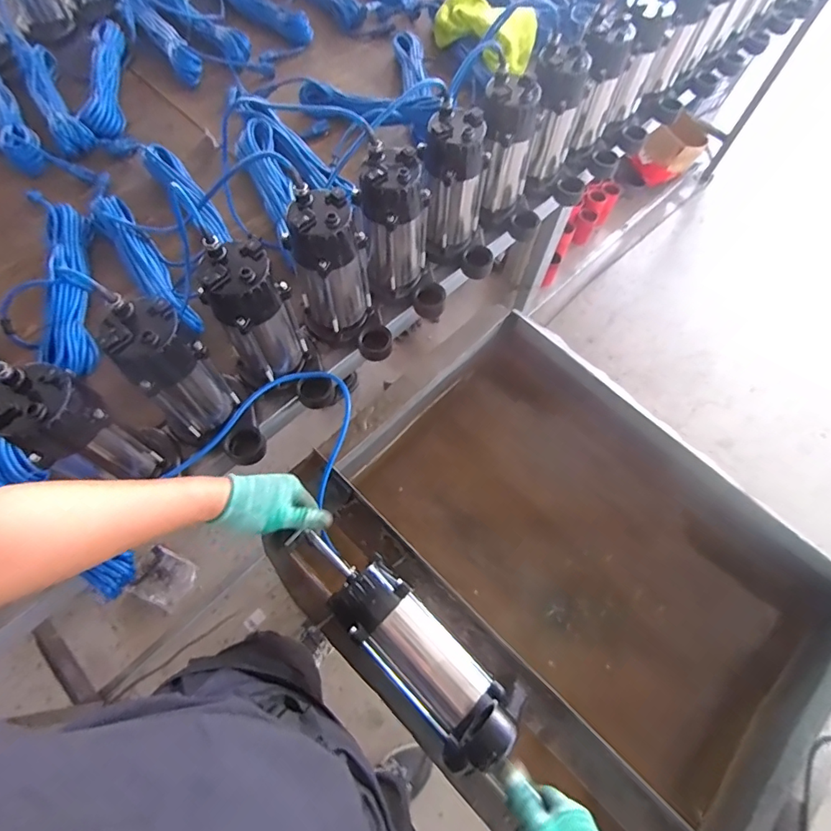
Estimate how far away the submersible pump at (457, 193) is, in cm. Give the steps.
Edges: (454, 106), (448, 264)
Actual size ≈ 25.8 cm
Size in pixels = √((454 - 448)² + (264 - 106)²) = 158 px
Focal length ≈ 480 px
Distance = focal length · actual size / size in pixels = 480 · 25.8 / 158 = 78.4 cm
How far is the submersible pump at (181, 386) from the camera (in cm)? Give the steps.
Edges: (101, 286), (252, 464)
Actual size ≈ 31.0 cm
Size in pixels = √((252 - 101)² + (464 - 286)²) = 233 px
Distance = focal length · actual size / size in pixels = 480 · 31.0 / 233 = 63.9 cm
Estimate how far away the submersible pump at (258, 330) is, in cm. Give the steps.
Edges: (211, 234), (303, 402)
Actual size ≈ 26.7 cm
Size in pixels = √((303 - 211)² + (402 - 234)²) = 192 px
Distance = focal length · actual size / size in pixels = 480 · 26.7 / 192 = 66.8 cm
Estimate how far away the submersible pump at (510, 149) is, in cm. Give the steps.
Edges: (515, 75), (486, 229)
Actual size ≈ 27.3 cm
Size in pixels = √((515 - 486)² + (229 - 75)²) = 157 px
Distance = focal length · actual size / size in pixels = 480 · 27.3 / 157 = 83.5 cm
